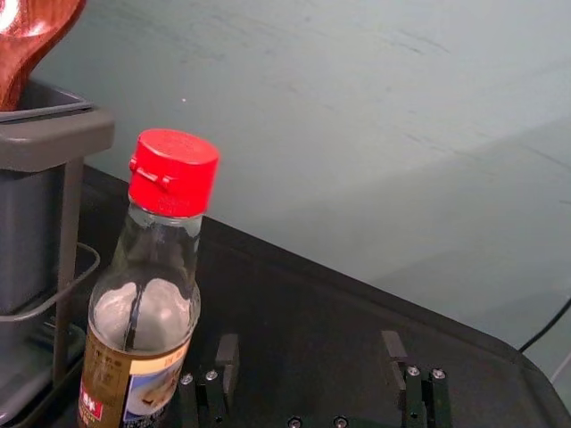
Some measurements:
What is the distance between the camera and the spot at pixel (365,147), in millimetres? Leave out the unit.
640
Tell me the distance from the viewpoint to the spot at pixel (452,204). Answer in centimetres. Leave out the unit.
65.4
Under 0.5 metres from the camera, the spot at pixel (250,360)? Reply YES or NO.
YES
